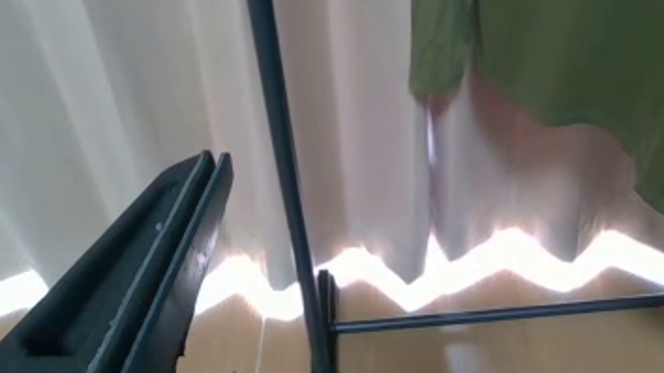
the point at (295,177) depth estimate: 26.7 inches
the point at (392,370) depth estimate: 35.5 inches
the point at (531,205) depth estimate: 36.9 inches
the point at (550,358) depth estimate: 34.4 inches
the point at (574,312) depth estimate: 36.3 inches
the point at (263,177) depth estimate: 35.2 inches
